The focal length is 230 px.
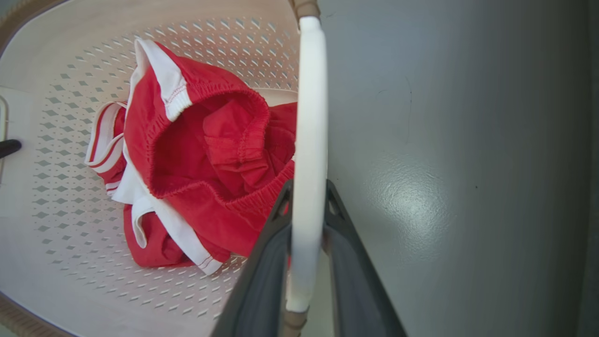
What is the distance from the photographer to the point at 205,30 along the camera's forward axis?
7.81 inches

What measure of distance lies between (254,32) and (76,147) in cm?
23.7

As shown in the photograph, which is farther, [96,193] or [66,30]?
[96,193]

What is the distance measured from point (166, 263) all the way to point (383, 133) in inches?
10.08

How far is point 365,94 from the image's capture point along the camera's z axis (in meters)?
0.256

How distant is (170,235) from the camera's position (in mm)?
208

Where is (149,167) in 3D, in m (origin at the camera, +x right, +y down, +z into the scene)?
(-0.119, 0.000, 0.180)

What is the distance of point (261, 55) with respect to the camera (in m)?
0.207

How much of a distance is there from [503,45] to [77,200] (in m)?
0.473

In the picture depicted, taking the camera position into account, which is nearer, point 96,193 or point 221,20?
point 221,20

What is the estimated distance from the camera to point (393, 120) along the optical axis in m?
0.248

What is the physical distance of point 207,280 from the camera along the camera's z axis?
202 millimetres

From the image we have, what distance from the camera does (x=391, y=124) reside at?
0.247 metres

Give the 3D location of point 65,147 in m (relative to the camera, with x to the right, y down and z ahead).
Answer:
(-0.254, -0.022, 0.240)

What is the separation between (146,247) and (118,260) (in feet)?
0.112

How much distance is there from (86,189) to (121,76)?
0.439ft

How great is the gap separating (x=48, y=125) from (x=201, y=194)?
192 mm

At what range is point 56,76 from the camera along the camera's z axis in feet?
0.694

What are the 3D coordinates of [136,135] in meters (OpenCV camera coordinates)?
(-0.129, -0.025, 0.180)

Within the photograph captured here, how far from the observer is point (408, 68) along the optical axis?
24.6 cm
